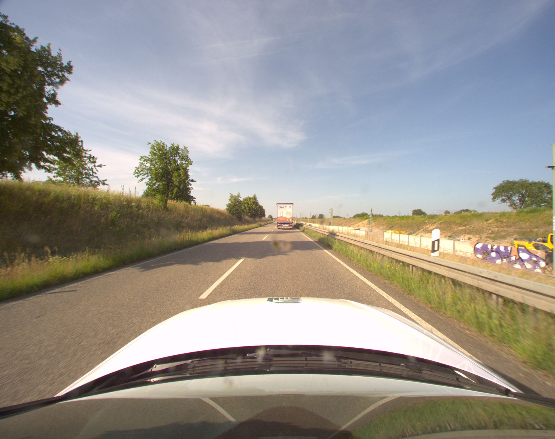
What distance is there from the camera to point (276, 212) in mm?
31456

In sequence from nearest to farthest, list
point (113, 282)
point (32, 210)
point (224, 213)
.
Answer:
point (113, 282)
point (32, 210)
point (224, 213)

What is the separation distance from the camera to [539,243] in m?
16.7

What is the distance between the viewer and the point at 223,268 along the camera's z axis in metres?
6.60

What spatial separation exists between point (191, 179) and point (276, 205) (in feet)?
42.5

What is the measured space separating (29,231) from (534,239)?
32822mm

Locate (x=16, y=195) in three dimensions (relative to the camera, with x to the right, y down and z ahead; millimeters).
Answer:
(-12293, -1029, 9648)

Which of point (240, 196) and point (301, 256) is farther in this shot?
point (240, 196)

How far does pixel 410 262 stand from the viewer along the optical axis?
4.98 metres

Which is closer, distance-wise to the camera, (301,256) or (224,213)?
(301,256)

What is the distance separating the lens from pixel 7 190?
9.62 meters

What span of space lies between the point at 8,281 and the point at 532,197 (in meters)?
100

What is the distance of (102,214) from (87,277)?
8.77 metres

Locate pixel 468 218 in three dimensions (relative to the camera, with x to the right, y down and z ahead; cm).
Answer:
(4482, -4, 4983)

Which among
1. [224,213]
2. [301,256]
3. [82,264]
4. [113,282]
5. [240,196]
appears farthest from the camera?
[240,196]

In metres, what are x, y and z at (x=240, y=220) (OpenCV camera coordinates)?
(-9.63, 0.50, 49.20)

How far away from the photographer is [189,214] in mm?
25005

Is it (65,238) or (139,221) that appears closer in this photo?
(65,238)

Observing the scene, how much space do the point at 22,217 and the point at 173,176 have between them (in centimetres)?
1089

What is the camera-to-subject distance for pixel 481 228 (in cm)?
4338

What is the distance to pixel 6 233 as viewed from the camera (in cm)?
749

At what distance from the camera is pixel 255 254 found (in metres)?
9.25

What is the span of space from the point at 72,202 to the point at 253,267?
12.7m
